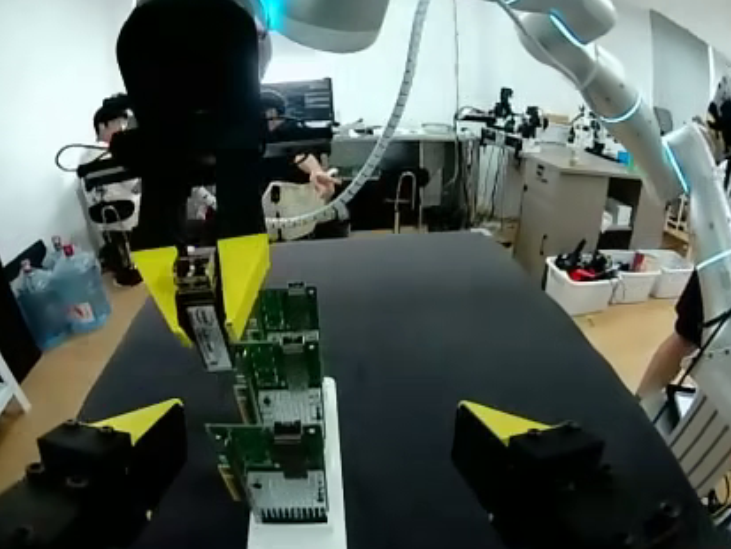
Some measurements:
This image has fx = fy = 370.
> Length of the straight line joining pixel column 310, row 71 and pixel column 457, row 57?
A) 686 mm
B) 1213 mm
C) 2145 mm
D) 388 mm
B) 1213 mm
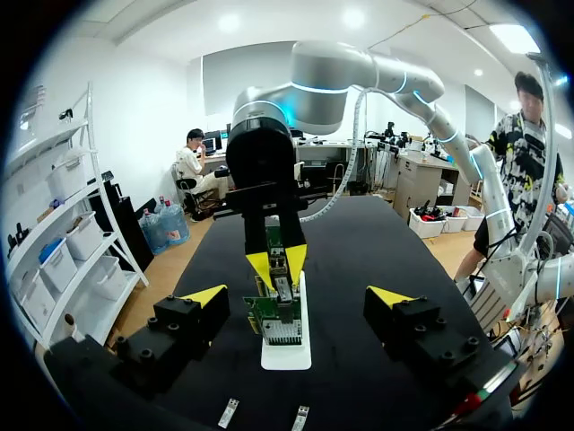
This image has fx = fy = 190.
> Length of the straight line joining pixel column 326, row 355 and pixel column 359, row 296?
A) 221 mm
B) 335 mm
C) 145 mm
C) 145 mm
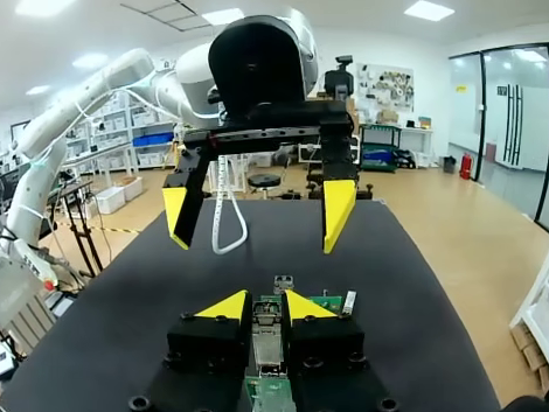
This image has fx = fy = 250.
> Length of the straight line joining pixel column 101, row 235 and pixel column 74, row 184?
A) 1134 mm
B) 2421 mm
A) 1134 mm
